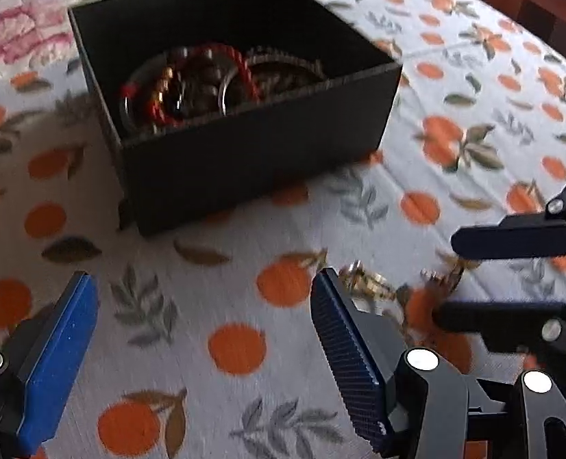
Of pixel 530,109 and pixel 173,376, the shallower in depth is pixel 173,376.
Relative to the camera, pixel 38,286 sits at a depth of 15.5 centimeters.
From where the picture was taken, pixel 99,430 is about 12.7 centimeters away.
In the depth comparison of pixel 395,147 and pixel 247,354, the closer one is pixel 247,354.
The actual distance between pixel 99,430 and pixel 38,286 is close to 6.8 centimeters.
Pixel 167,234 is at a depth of 17.8 centimeters.
